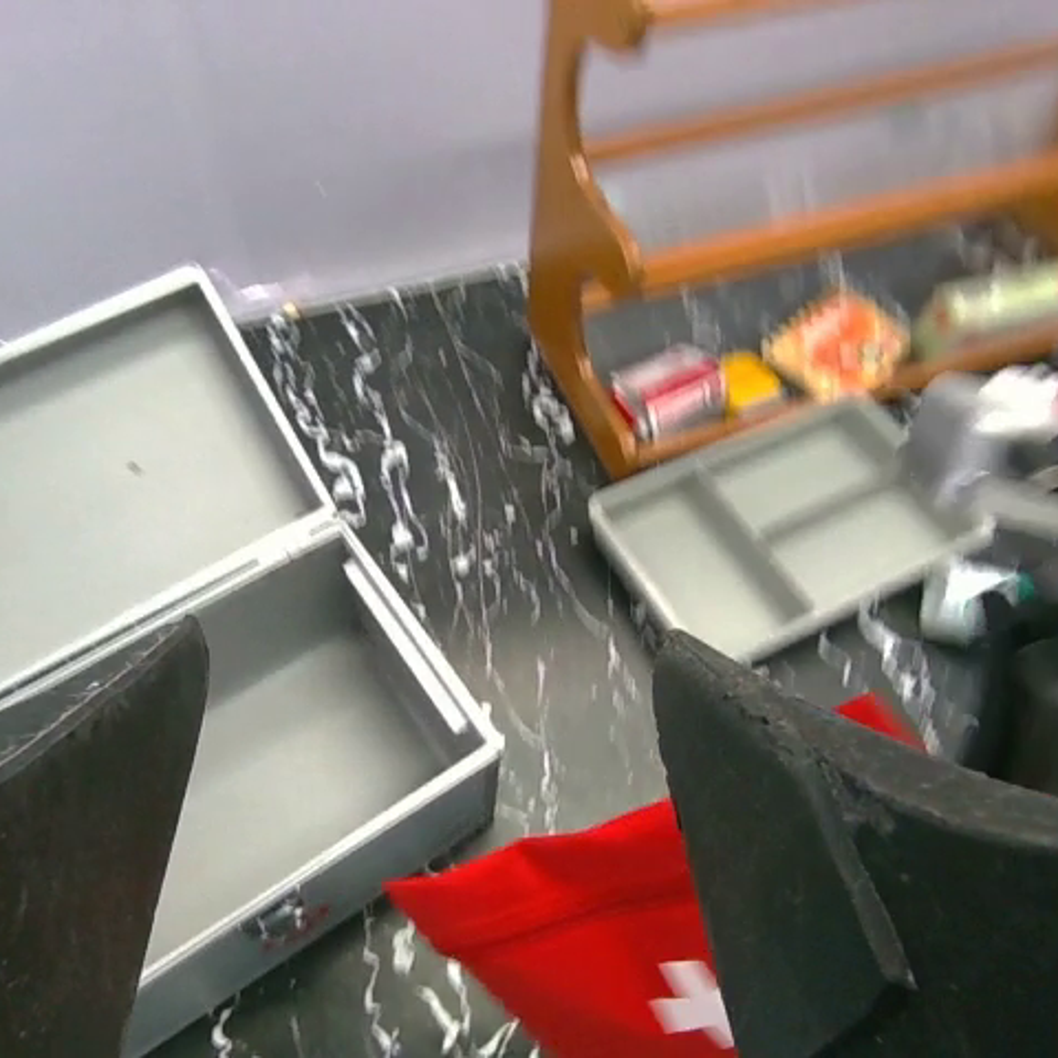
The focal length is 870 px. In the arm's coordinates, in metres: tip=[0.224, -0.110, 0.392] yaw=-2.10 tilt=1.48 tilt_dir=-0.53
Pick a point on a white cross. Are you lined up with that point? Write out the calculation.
White cross: at (695, 1008)
Where the gripper would land if lowered vertically: (429, 888)
Error right in the picture ≈ 0.081 m
Error up in the picture ≈ -0.038 m
Picture right, in the arm's axes = (cos(yaw), sin(yaw)) = (cos(-2.10), sin(-2.10)) = (-0.505, -0.863)
Picture up, in the arm's axes = (-sin(yaw), cos(yaw)) = (0.863, -0.505)
Move = error right * picture right + error up * picture up = 0.081 * (-0.505, -0.863) + (-0.038) * (0.863, -0.505) = (-0.074, -0.051) m
New position = tip + move = (0.224, -0.110) + (-0.074, -0.051) = (0.150, -0.161) m
Distance to move = sqrt((-0.074)^2 + (-0.051)^2) = 0.090 m
Lined up (within 0.02 m)? 0.090 >= 0.02, so no
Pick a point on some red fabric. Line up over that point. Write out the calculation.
Red fabric: at (576, 926)
Where the gripper would land if lowered vertically: (429, 888)
Error right in the picture ≈ 0.048 m
Error up in the picture ≈ -0.013 m
Picture right, in the arm's axes = (cos(yaw), sin(yaw)) = (cos(-2.10), sin(-2.10)) = (-0.505, -0.863)
Picture up, in the arm's axes = (-sin(yaw), cos(yaw)) = (0.863, -0.505)
Move = error right * picture right + error up * picture up = 0.048 * (-0.505, -0.863) + (-0.013) * (0.863, -0.505) = (-0.035, -0.035) m
New position = tip + move = (0.224, -0.110) + (-0.035, -0.035) = (0.189, -0.145) m
Distance to move = sqrt((-0.035)^2 + (-0.035)^2) = 0.049 m
Already lined up (within 0.02 m)? 0.049 >= 0.02, so no
